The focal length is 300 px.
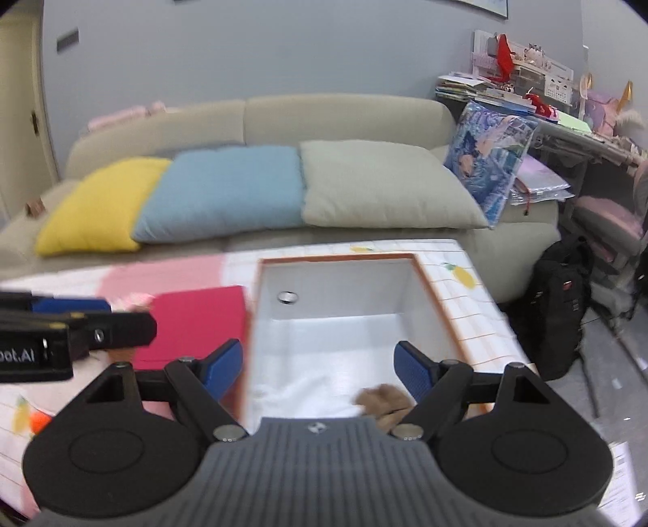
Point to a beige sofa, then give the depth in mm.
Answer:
(348, 114), 1200 mm

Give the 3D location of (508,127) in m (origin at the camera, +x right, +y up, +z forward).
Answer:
(0.526, 0.405, 0.656)

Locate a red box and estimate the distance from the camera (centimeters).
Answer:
[195, 324], 30.4 centimeters

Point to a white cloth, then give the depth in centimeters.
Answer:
[308,389], 37.2 centimeters

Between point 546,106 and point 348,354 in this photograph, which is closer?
point 348,354

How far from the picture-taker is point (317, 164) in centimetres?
74.6

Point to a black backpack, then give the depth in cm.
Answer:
(563, 308), 66.6 cm

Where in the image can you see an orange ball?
(41, 422)

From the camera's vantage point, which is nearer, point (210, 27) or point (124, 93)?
point (210, 27)

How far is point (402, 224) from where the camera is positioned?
0.669 m

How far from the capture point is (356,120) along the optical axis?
1207 mm

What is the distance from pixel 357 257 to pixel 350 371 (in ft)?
0.510

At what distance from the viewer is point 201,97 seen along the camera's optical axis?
48.18 inches

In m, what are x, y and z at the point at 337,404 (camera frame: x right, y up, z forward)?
(0.022, -0.164, 0.354)

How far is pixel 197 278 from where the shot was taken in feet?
1.843

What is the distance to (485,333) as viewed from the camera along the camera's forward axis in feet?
1.434

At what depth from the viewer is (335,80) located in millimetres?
1257

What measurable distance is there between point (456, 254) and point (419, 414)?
2.111 ft

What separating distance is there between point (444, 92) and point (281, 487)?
65.56 inches

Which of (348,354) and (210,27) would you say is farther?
(210,27)

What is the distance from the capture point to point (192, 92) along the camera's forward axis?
1200 millimetres

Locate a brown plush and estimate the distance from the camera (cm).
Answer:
[385,399], 29.8 cm

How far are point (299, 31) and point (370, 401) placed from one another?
151.2 centimetres
